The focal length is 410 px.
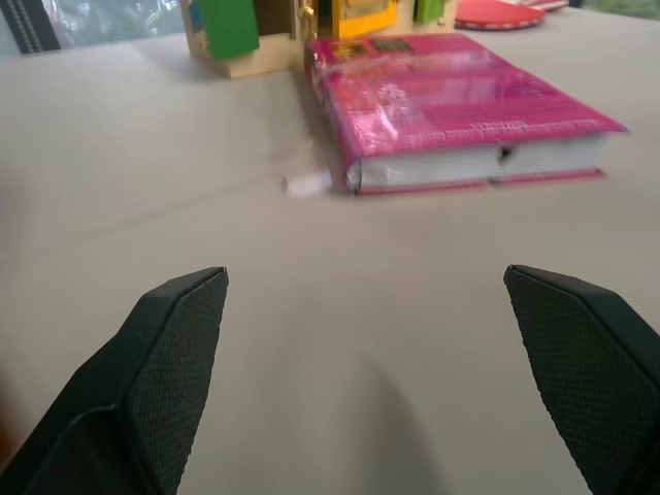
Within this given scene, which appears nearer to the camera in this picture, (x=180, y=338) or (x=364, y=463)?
(x=180, y=338)

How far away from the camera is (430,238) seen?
187mm

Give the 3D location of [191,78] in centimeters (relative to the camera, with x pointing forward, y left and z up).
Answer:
(36.0, 12.3, 15.4)

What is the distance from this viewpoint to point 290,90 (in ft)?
1.107

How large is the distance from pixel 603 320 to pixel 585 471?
27mm

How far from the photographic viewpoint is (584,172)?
236 mm

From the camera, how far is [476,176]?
221mm

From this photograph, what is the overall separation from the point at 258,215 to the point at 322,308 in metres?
0.071

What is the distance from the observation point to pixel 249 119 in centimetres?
29.1

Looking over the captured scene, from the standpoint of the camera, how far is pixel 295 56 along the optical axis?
14.89 inches

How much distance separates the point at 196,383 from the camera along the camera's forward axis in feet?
0.260

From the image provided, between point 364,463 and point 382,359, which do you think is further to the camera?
point 382,359

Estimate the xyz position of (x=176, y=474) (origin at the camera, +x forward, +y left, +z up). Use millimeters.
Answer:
(69, 26, -38)

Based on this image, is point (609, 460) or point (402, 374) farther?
point (402, 374)

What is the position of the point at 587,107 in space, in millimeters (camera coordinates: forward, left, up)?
(238, -152, 85)

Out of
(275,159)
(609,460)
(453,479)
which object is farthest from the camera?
(275,159)

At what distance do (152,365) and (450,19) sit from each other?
53.4 centimetres

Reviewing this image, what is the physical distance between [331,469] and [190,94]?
1.029 ft

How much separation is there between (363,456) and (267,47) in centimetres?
35.1

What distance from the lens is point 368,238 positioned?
0.611ft

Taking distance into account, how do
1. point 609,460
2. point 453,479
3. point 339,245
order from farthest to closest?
1. point 339,245
2. point 453,479
3. point 609,460

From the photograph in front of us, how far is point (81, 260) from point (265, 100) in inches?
7.80

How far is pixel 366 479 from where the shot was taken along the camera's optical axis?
0.342 feet
